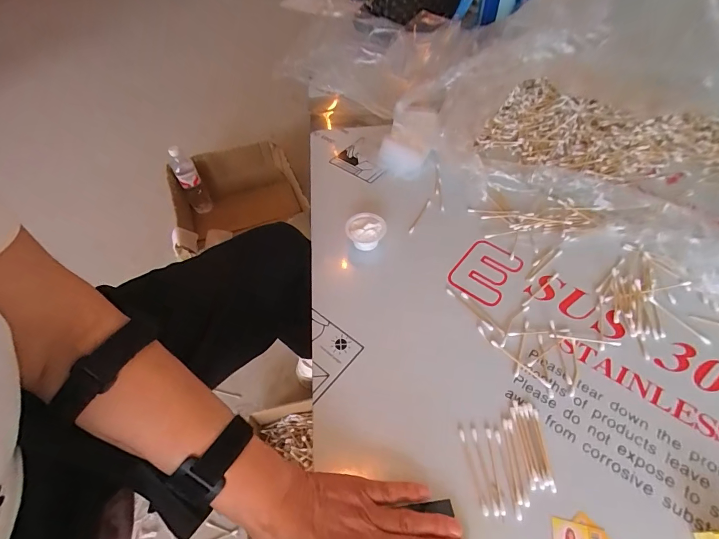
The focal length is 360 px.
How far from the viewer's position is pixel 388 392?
1.270 feet

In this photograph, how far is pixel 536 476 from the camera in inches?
13.10

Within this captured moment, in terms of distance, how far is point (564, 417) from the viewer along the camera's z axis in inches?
14.31

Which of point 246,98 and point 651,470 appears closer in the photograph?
point 651,470

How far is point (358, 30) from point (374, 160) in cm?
48.1

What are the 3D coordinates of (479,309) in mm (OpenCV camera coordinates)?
(143, 47, 436)

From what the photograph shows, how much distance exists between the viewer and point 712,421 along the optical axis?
13.97 inches

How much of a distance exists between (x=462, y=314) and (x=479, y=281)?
0.058 metres

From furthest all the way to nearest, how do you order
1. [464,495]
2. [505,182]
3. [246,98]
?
1. [246,98]
2. [505,182]
3. [464,495]

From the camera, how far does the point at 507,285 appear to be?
1.501 feet

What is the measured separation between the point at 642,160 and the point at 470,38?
363mm

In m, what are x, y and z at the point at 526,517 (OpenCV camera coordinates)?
(0.145, 0.215, 0.316)

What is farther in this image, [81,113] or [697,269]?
[81,113]

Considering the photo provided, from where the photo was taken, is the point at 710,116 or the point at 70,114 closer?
the point at 710,116

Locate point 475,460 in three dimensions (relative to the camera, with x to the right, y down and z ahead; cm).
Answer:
(10.9, 17.9, 34.3)

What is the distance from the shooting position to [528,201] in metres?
0.532

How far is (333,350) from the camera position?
0.417 m

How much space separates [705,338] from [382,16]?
813mm

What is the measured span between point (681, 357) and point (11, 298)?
1.920 ft

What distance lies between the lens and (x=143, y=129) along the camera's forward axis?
114.0 cm

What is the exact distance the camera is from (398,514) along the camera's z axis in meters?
0.306

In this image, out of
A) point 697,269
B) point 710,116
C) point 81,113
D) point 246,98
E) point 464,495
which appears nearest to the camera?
point 464,495

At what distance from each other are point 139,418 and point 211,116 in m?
0.963
